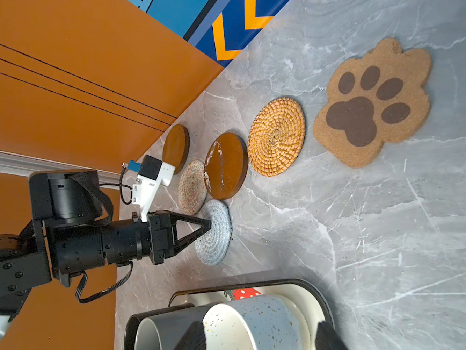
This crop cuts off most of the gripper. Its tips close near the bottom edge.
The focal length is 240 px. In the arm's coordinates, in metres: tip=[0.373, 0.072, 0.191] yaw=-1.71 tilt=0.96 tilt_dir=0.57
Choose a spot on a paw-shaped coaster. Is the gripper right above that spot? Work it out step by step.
Paw-shaped coaster: pixel (375, 110)
Spot straight below the gripper: (390, 285)
Error right in the image ≈ 0.006 m (as if seen from straight overhead; perspective puts the point's pixel left of the landing spot)
Error up in the image ≈ 0.164 m
Image right, in the arm's axes = (cos(yaw), sin(yaw)) = (cos(-1.71), sin(-1.71)) = (-0.139, -0.990)
Image up, in the arm's axes = (-sin(yaw), cos(yaw)) = (0.990, -0.139)
Move = error right × image right + error up × image up = 0.006 × (-0.139, -0.990) + 0.164 × (0.990, -0.139) = (0.162, -0.029) m
Goal = tip + move = (0.373, 0.072) + (0.162, -0.029) = (0.535, 0.043) m
Distance to move = √(0.162² + (-0.029)²) = 0.165 m
Lined up (within 0.02 m)? 0.165 ≥ 0.02, so no
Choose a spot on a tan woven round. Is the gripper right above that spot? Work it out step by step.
Tan woven round: pixel (277, 129)
Spot straight below the gripper: (390, 285)
Error right in the image ≈ -0.125 m
Error up in the image ≈ 0.192 m
Image right, in the arm's axes = (cos(yaw), sin(yaw)) = (cos(-1.71), sin(-1.71)) = (-0.139, -0.990)
Image up, in the arm's axes = (-sin(yaw), cos(yaw)) = (0.990, -0.139)
Move = error right × image right + error up × image up = -0.125 × (-0.139, -0.990) + 0.192 × (0.990, -0.139) = (0.207, 0.097) m
Goal = tip + move = (0.373, 0.072) + (0.207, 0.097) = (0.580, 0.169) m
Distance to move = √(0.207² + 0.097²) = 0.229 m
Lined up (within 0.02 m)? 0.229 ≥ 0.02, so no
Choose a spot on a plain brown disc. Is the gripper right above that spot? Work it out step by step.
Plain brown disc: pixel (226, 163)
Spot straight below the gripper: (390, 285)
Error right in the image ≈ -0.233 m
Error up in the image ≈ 0.170 m
Image right, in the arm's axes = (cos(yaw), sin(yaw)) = (cos(-1.71), sin(-1.71)) = (-0.139, -0.990)
Image up, in the arm's axes = (-sin(yaw), cos(yaw)) = (0.990, -0.139)
Move = error right × image right + error up × image up = -0.233 × (-0.139, -0.990) + 0.170 × (0.990, -0.139) = (0.201, 0.207) m
Goal = tip + move = (0.373, 0.072) + (0.201, 0.207) = (0.574, 0.279) m
Distance to move = √(0.201² + 0.207²) = 0.289 m
Lined up (within 0.02 m)? 0.289 ≥ 0.02, so no
